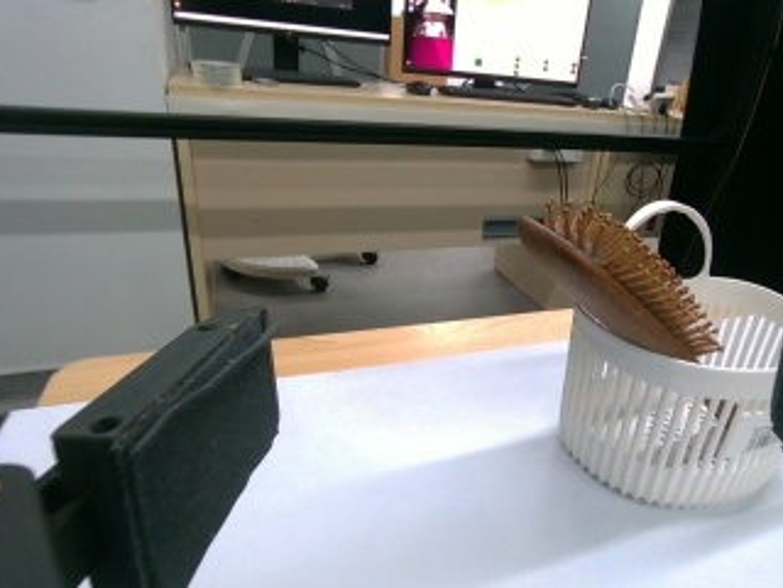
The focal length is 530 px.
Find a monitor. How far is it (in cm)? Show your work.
Pixel: (493, 42)
Edge pixels: (404, 44), (583, 44)
Size in the image = 583 - 404 = 179 px
Actual size ≈ 60.8 cm
Depth = focal length * actual size / size in the image = 530 * 60.8 / 179 = 180.0 cm
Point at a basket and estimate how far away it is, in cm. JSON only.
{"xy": [664, 417], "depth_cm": 28.4}
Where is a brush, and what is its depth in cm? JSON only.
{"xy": [608, 268], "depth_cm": 24.7}
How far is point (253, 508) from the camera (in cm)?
28.4
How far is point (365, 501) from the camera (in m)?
0.30
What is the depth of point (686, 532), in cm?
29.7
